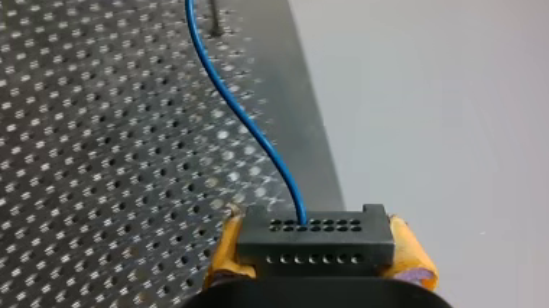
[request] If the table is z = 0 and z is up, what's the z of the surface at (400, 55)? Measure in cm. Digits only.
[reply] 0.0
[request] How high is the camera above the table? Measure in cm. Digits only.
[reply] 39.9
